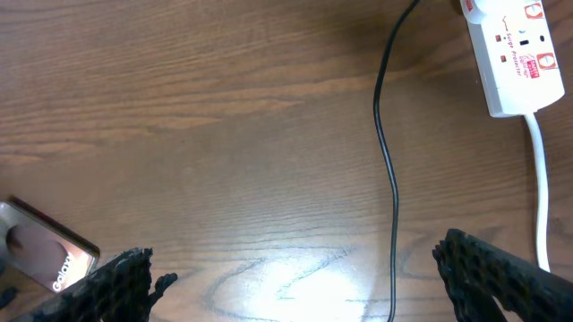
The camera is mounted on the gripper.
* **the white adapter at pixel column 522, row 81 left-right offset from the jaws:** 24.2 centimeters to the right.
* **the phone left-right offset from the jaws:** 32.4 centimeters to the left.
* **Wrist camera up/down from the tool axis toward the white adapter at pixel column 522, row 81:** Up.
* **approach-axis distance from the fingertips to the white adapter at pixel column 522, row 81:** 23.1 centimeters.
